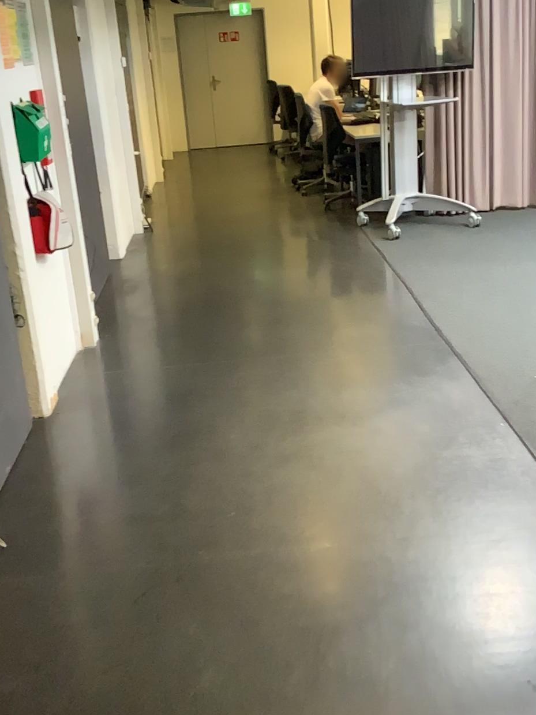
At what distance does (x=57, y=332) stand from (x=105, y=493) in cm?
139

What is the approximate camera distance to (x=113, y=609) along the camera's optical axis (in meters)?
2.72

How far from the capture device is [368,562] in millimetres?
2853

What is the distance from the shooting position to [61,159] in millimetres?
4758

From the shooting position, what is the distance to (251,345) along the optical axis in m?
4.93

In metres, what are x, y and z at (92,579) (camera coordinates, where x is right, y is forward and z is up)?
(-0.54, 2.88, -0.68)

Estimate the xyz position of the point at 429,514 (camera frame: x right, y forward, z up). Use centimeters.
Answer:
(54, 310, -53)

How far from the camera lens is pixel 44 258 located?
4.41m

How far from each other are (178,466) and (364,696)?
1.49 metres

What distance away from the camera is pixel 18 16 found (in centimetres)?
426

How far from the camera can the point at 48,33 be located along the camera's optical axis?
4.66 m

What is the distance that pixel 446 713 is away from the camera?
7.26 feet

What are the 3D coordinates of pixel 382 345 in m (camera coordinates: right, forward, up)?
(0.59, 4.75, 0.06)

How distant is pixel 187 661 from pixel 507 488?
1.34 m

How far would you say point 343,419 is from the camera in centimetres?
392
